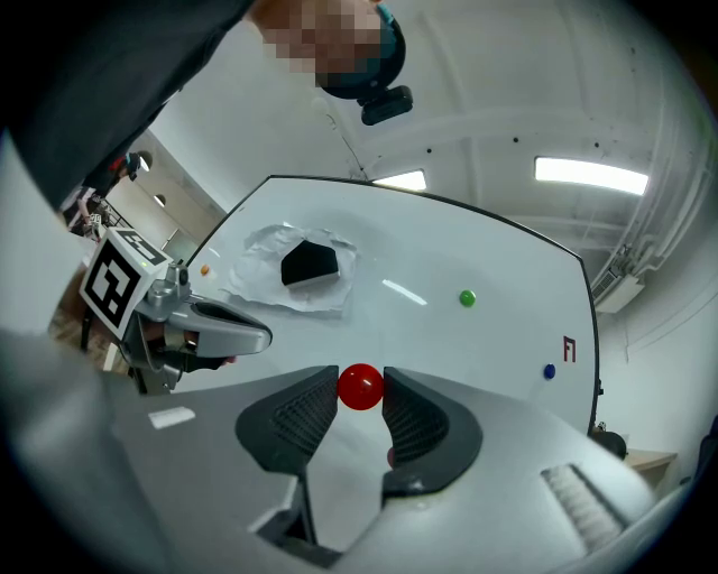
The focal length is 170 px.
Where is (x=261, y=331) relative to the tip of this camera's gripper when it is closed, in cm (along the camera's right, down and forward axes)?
(-9.6, -0.4, 5.3)

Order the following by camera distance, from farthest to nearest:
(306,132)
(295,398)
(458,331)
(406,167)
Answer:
1. (406,167)
2. (306,132)
3. (458,331)
4. (295,398)

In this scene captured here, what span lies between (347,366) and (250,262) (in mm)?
320

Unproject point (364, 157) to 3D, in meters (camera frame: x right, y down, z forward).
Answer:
(0.051, -1.878, 2.154)

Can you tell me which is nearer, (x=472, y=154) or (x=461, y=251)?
(x=461, y=251)

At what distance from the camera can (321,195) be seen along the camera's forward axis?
479mm

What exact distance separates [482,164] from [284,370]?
2740 mm

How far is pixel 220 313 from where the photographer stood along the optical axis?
0.528 ft

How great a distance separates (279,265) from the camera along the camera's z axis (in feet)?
1.177

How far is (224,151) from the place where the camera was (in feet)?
5.007

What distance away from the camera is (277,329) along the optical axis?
0.294m

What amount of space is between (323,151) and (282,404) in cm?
239.0

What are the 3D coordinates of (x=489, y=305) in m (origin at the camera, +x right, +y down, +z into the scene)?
(0.251, 0.041, 0.282)

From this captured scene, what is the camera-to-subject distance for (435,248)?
352 millimetres

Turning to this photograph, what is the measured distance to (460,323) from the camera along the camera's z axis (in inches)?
10.75

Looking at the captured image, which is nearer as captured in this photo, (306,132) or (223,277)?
(223,277)

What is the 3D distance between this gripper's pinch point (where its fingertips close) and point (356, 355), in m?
0.169

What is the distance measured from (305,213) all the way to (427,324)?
0.416m

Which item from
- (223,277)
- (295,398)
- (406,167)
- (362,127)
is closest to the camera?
(295,398)

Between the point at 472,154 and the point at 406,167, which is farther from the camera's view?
the point at 406,167

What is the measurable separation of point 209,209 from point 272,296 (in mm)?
2969

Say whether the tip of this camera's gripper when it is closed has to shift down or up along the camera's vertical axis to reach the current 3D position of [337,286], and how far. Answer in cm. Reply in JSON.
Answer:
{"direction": "up", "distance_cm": 5.0}

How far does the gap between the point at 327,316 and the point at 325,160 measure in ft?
7.477

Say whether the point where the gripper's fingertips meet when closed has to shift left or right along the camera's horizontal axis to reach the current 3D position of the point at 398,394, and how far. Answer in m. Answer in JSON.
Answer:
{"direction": "right", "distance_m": 0.028}

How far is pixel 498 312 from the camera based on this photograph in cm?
27.4

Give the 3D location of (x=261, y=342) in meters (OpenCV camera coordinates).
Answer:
(-0.103, 0.060, 0.157)

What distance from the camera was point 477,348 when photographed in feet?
0.819
